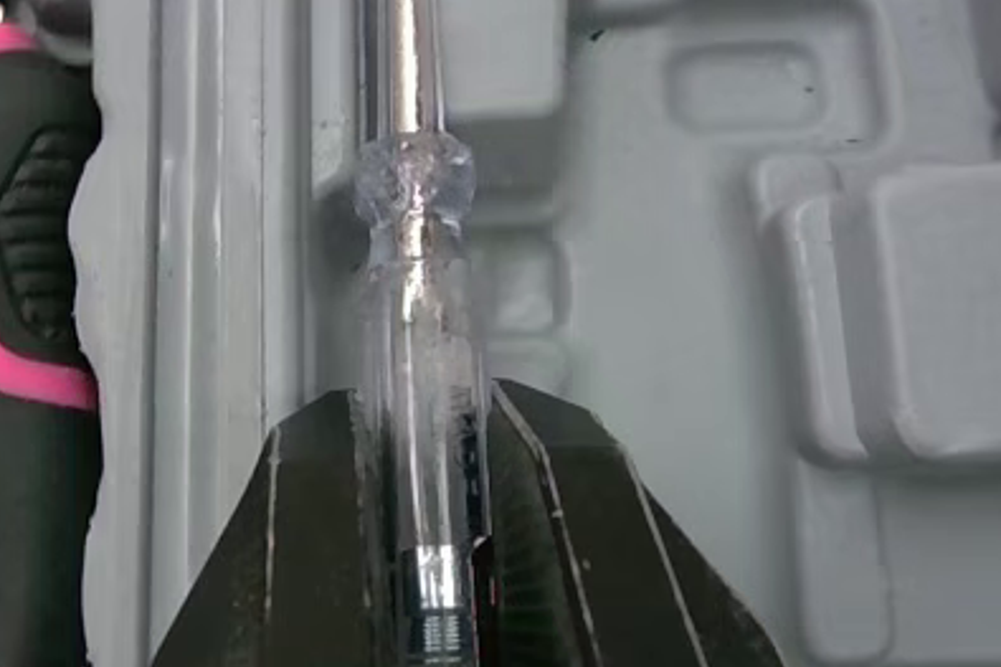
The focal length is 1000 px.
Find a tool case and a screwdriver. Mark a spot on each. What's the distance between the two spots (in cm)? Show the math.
Tool case: at (822, 39), depth ≈ 11.4 cm
Screwdriver: at (416, 178), depth ≈ 10.3 cm
Difference in the image plane ≈ 5.1 cm
Depth difference = 11.4 − 10.3 = 1.1 cm
Total distance = √(difference in the image plane² + depth difference²) = √(5.1² + 1.1²) = 5.2 cm
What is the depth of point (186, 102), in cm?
11.3
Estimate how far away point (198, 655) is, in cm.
6.3
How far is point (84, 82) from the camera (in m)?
0.118
